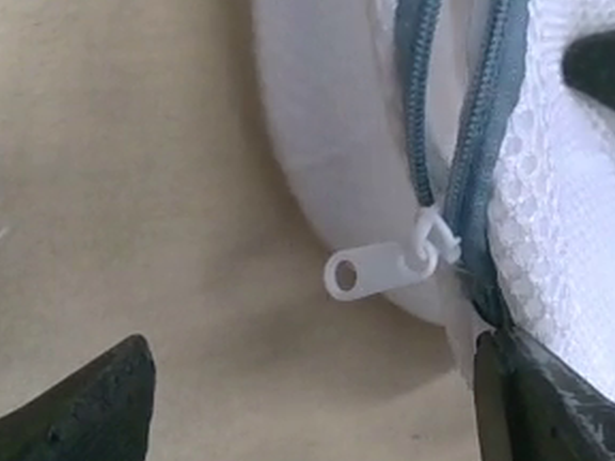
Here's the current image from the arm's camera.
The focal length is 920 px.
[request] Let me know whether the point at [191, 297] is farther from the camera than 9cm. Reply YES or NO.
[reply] YES
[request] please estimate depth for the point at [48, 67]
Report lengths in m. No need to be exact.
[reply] 0.17m
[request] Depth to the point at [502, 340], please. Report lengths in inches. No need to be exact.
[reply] 6in
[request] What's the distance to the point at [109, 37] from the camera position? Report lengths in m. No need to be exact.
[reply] 0.18m
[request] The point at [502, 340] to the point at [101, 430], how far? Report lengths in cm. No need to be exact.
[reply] 6cm
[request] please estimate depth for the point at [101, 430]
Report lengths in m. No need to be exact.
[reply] 0.12m
